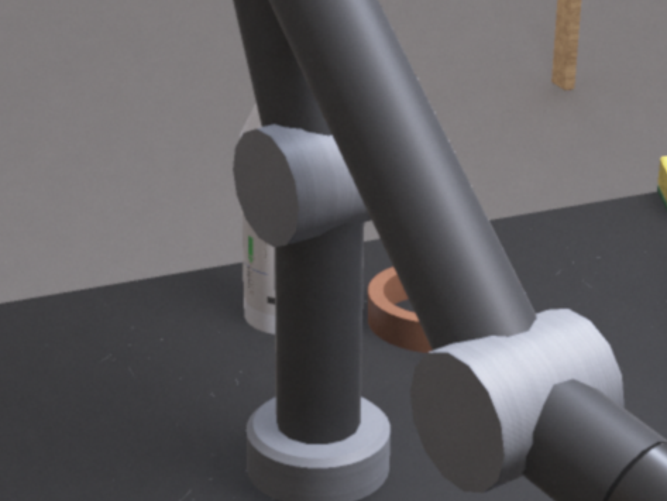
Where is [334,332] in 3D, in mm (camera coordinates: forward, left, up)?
(857, -1, -46)

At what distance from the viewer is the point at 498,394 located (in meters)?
0.64

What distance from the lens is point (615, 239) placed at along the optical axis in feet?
4.03

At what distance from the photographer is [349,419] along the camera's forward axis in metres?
0.89

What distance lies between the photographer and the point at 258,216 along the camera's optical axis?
2.738ft

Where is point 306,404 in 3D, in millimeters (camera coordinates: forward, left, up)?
(875, 15, -88)

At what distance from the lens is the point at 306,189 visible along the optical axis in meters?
0.80

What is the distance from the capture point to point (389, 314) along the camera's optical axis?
1058 millimetres

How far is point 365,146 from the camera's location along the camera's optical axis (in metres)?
0.72

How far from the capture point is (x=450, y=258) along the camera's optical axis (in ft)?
2.26

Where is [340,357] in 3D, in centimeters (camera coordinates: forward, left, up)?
(86.5, -0.4, -6.1)

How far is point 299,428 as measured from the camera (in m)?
0.89
